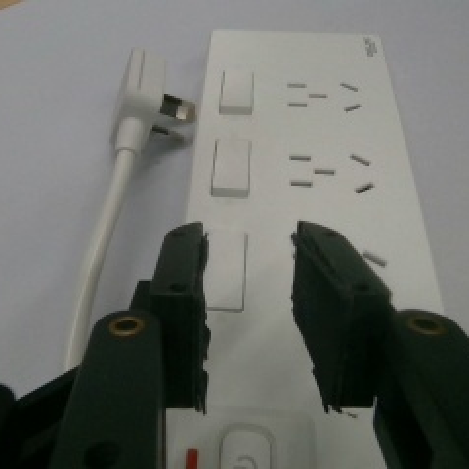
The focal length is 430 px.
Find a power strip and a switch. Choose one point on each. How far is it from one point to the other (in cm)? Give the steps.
Power strip: pixel (301, 159), depth ~ 16.6 cm
Switch: pixel (231, 151), depth ~ 16.7 cm
Offset across the image ~ 2.8 cm
Depth offset = 16.7 - 16.6 = 0.1 cm
Total distance = sqrt(offset across the image**2 + depth offset**2) = sqrt(2.8**2 + 0.1**2) = 2.8 cm
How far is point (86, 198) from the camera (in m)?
0.190
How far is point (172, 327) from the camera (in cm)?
7.5
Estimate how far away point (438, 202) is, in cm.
18.5
